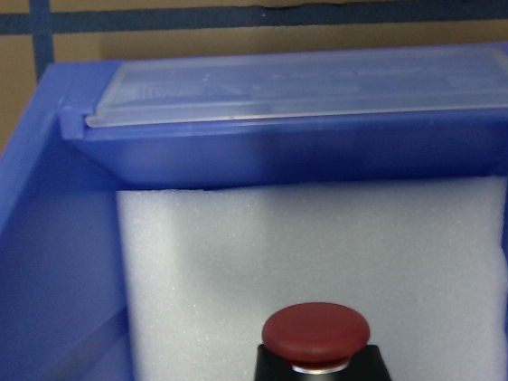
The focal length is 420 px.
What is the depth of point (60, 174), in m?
0.141
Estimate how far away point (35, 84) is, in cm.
20.5
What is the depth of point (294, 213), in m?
0.185
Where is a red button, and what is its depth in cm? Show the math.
Pixel: (318, 335)
Opposite edges: (262, 335), (369, 335)
Size in the image = 369 - 262 = 107 px
Physical size ~ 3.5 cm
Depth = focal length * physical size / size in the image = 420 * 3.5 / 107 = 13.7 cm
